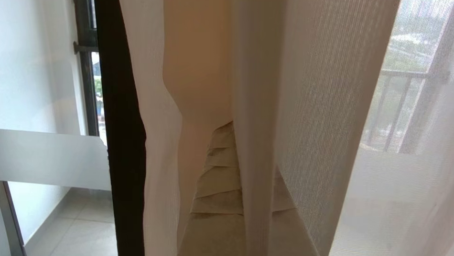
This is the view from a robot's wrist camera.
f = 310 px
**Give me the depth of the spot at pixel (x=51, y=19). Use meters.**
1.647 meters.

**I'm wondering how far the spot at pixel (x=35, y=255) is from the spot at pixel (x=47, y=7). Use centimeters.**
134.1 centimeters.

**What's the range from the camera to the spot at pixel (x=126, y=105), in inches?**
12.3 inches.

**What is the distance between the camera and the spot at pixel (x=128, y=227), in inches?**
14.2 inches.

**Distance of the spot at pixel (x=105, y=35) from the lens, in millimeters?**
299 millimeters.

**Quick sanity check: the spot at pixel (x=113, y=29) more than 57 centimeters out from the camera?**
No.

